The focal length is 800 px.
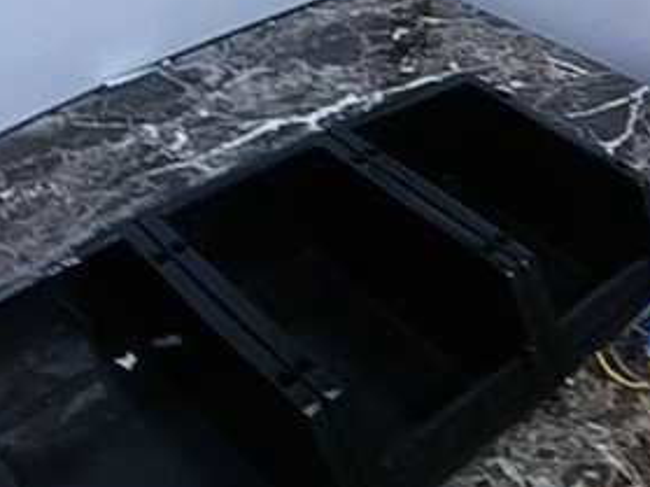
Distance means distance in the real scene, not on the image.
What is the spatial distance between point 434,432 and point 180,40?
48.5 centimetres

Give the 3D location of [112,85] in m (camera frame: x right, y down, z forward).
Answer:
(-0.178, -0.133, 0.649)

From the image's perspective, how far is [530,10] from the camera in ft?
2.68

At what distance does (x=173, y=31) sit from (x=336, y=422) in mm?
482

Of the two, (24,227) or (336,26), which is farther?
(336,26)

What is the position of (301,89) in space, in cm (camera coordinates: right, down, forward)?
(-1.9, -12.1, 62.3)

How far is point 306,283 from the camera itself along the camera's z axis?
45.7cm

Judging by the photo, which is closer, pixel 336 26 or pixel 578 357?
pixel 578 357

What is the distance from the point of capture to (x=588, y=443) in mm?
380

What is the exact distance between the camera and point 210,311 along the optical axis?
331 mm

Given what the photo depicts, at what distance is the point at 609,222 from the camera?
447mm

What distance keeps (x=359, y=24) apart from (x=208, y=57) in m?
0.15

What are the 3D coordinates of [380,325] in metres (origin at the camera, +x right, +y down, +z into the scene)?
(0.030, 0.044, 0.434)

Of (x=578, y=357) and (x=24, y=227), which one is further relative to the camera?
(x=24, y=227)

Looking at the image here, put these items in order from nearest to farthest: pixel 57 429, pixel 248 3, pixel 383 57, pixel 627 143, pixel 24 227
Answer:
pixel 57 429 < pixel 24 227 < pixel 627 143 < pixel 383 57 < pixel 248 3

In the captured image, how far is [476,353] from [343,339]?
0.07m

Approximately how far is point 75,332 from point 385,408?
0.16 meters

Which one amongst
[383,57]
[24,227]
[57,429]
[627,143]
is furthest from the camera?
[383,57]

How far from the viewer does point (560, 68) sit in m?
0.68

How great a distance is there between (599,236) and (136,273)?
26.6 cm

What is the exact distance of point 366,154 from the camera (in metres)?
0.42

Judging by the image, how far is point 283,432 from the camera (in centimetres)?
31.7

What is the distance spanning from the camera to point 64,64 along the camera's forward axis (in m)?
0.62
